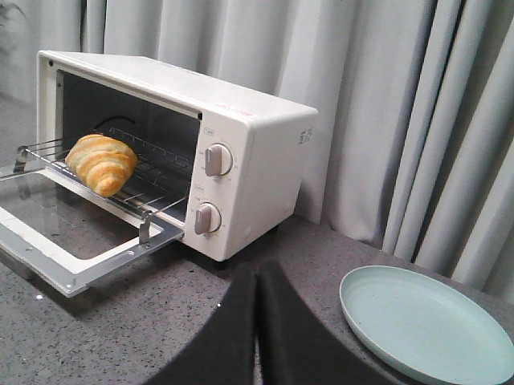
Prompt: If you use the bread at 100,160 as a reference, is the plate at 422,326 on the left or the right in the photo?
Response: right

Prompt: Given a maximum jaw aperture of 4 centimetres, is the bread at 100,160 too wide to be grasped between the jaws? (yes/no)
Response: yes

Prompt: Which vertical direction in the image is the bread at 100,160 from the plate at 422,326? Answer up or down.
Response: up

